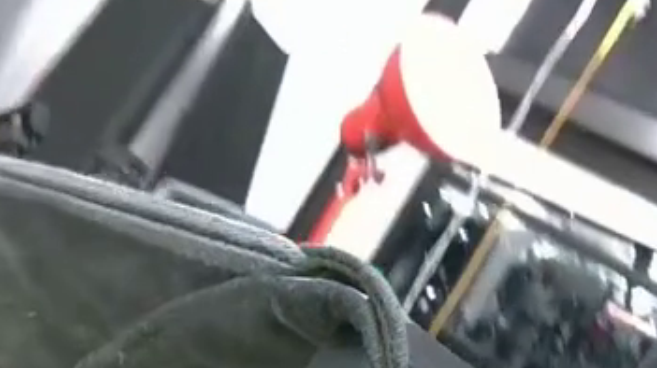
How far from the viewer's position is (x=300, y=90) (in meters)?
3.352

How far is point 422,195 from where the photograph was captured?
3795 millimetres

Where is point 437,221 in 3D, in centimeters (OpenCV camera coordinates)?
(67.2, 23.7, 374.5)

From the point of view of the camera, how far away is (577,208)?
348.2 centimetres

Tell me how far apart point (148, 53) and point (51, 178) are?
274.6 cm

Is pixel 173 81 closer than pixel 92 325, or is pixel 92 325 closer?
pixel 92 325

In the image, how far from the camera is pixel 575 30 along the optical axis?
3494 millimetres

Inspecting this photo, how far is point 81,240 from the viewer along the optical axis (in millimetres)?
133

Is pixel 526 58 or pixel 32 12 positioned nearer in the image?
pixel 32 12

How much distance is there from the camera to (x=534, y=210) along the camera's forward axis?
3579mm

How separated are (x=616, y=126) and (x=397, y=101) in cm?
329.3

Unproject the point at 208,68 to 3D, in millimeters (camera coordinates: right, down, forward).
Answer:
(-534, -511, 2754)

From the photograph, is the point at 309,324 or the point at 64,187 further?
the point at 64,187

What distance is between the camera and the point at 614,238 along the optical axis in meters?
3.423

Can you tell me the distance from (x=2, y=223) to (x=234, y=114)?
2941 millimetres

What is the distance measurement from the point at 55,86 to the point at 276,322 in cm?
296.4

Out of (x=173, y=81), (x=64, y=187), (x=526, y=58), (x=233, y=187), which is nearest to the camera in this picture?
(x=64, y=187)

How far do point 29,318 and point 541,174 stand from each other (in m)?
3.665

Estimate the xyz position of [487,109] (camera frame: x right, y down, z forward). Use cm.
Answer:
(14.1, -6.5, 54.3)

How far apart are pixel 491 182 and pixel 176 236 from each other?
3696 millimetres

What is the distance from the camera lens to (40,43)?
3.211m

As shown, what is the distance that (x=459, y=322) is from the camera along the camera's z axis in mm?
3604

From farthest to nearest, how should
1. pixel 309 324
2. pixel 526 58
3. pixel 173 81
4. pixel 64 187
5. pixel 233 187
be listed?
pixel 526 58 → pixel 233 187 → pixel 173 81 → pixel 64 187 → pixel 309 324
